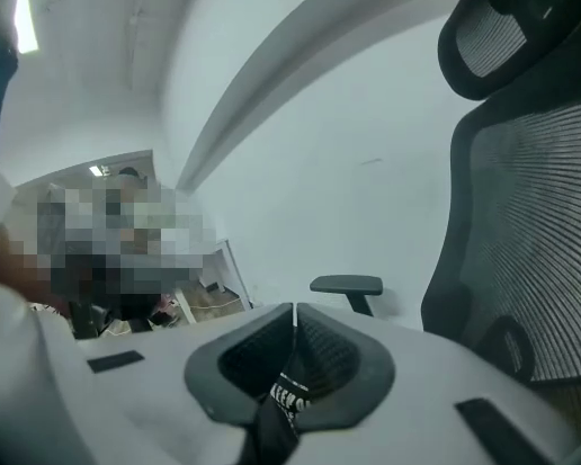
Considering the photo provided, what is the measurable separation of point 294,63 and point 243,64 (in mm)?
189

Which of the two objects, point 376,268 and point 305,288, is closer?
point 376,268

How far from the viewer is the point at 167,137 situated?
1592 millimetres

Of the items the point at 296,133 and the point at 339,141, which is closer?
the point at 339,141

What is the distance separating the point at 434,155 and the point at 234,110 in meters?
0.882

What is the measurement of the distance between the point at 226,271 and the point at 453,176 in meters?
1.805

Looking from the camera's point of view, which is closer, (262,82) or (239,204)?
(262,82)

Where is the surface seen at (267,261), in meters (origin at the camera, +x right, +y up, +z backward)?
(-0.143, -0.182, -1.052)

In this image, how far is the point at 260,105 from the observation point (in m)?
0.643

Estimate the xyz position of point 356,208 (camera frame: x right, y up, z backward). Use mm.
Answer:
(214, 75, -525)

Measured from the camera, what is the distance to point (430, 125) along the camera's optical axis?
29.0cm

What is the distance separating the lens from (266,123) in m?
0.659

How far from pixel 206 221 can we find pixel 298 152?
1417 millimetres

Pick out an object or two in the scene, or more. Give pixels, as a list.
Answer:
- lettered black strap [287, 394]

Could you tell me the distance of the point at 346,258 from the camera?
62.5 centimetres

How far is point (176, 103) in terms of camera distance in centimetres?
107.1

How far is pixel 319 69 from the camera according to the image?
1.346 feet

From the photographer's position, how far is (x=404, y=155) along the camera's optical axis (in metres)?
0.366
